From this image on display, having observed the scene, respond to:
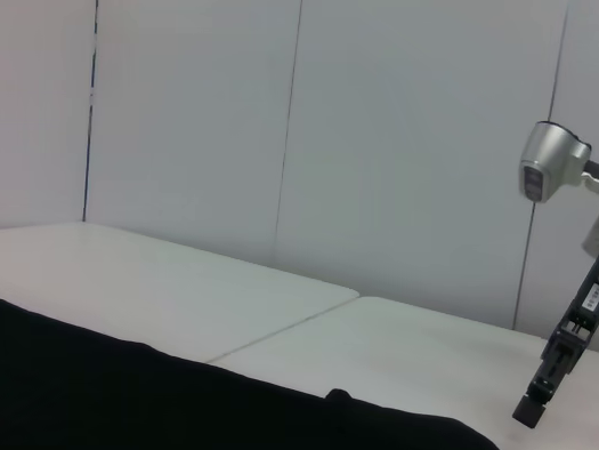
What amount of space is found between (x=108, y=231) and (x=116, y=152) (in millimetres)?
135

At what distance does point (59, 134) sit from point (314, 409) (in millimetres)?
759

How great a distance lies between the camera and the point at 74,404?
543 millimetres

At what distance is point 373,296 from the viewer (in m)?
1.01

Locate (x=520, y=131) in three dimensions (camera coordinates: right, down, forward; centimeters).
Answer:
(28.4, -12.0, 90.7)

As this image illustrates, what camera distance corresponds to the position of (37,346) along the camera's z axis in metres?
0.64

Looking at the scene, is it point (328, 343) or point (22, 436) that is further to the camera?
point (328, 343)

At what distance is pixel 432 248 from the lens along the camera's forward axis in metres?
0.97

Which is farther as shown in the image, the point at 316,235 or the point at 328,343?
the point at 316,235

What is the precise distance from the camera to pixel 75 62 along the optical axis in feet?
3.71

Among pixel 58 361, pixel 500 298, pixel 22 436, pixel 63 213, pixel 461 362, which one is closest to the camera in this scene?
pixel 22 436

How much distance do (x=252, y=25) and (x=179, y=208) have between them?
1.036ft

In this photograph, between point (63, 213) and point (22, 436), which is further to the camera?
point (63, 213)

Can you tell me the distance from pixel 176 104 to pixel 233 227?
22.2 centimetres

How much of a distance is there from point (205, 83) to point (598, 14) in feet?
1.84

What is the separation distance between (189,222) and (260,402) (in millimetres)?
591

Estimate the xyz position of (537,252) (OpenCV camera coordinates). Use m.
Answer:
(0.306, 0.036, 0.910)

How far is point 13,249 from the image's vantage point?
985 mm

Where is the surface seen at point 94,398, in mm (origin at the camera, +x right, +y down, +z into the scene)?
(-164, 139, 558)

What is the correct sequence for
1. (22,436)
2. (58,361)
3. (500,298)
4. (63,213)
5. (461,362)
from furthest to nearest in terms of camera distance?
(63,213) > (500,298) > (461,362) > (58,361) > (22,436)

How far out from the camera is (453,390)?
0.68 m

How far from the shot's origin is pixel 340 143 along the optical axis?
1.01 metres

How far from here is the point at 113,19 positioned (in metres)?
1.15
